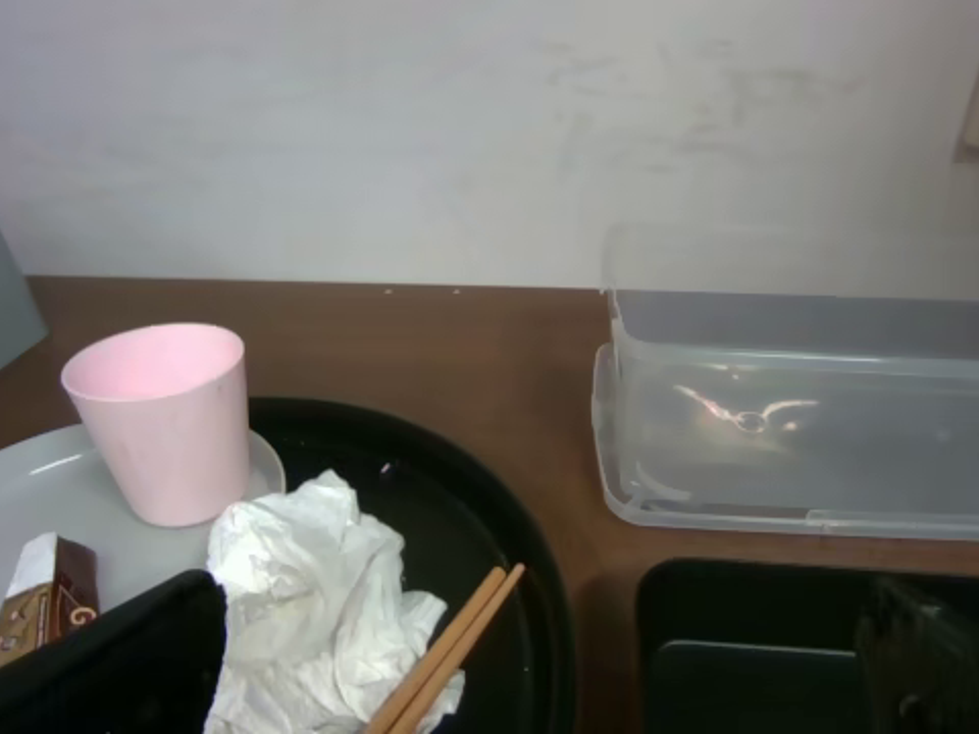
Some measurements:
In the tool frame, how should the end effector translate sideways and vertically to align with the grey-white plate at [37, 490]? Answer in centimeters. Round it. 27 cm left / 14 cm down
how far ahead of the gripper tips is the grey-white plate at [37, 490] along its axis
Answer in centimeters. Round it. 22 cm
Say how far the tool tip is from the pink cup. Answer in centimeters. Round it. 25 cm
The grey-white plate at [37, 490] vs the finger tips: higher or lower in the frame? higher
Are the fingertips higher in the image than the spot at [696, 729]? yes
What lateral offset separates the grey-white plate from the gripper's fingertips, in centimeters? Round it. 27 cm left
